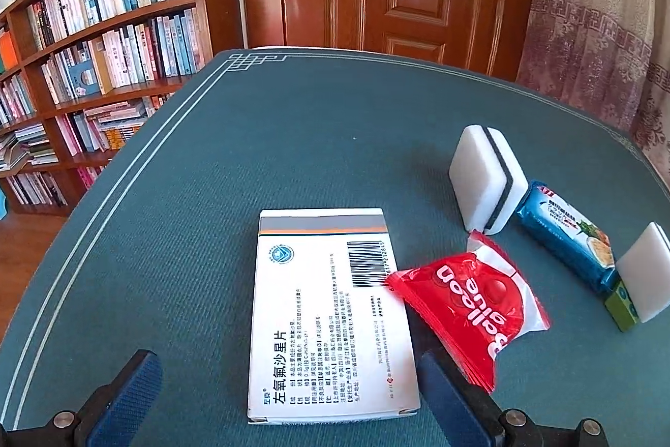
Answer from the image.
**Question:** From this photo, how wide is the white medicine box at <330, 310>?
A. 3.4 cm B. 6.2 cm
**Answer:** B

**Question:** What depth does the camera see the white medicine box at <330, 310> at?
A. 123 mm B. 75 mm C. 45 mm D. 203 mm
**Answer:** A

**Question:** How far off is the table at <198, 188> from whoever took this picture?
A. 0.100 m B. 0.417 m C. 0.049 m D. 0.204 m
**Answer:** D

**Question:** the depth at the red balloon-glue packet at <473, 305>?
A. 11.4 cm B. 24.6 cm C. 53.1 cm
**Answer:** A

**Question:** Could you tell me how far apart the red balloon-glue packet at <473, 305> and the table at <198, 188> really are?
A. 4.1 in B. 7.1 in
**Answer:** B

